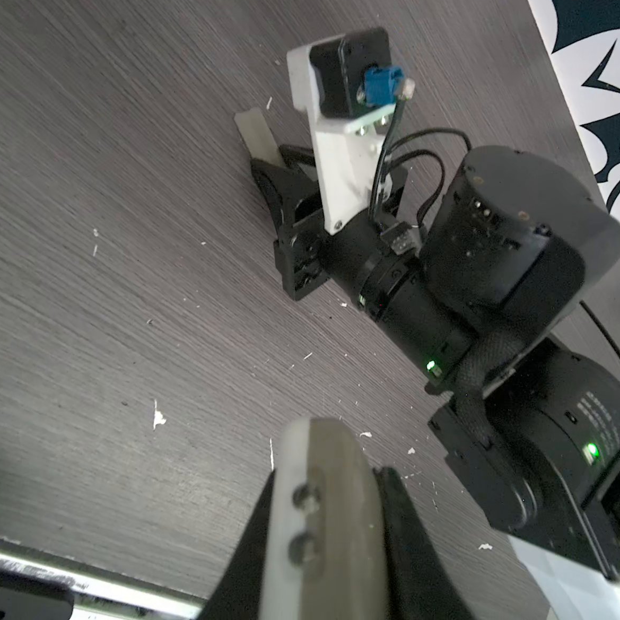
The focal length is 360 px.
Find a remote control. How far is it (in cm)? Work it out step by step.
Pixel: (320, 534)
Opposite edges: (269, 518), (382, 518)
Span in the image = 382 - 269 = 113 px
Actual span: about 2.0 cm
Distance = focal length * actual span / span in the image = 360 * 2.0 / 113 = 6.4 cm
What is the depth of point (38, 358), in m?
0.226
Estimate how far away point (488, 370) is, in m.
0.171
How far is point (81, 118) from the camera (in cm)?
22.8
